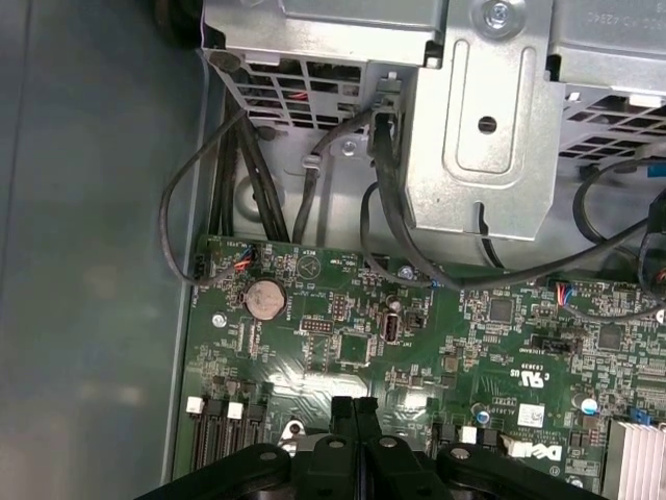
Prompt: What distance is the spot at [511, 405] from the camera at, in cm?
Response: Estimated at 21.5 centimeters.

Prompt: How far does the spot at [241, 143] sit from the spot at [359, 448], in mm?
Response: Roughly 168 millimeters in a straight line.

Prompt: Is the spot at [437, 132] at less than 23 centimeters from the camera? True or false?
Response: True.

